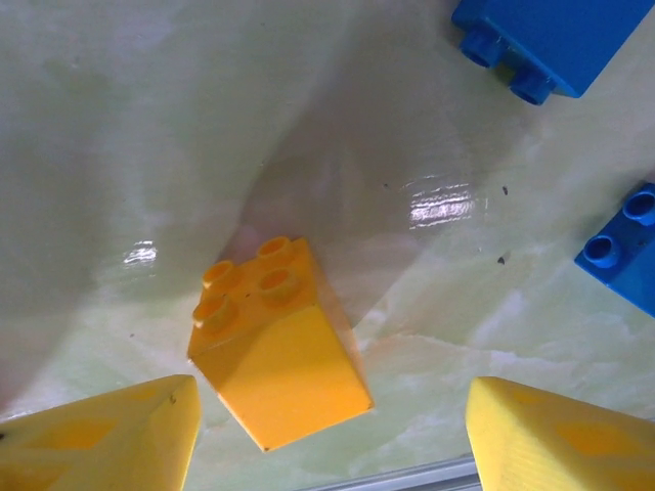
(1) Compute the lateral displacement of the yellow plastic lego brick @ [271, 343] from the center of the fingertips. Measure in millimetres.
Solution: left 13
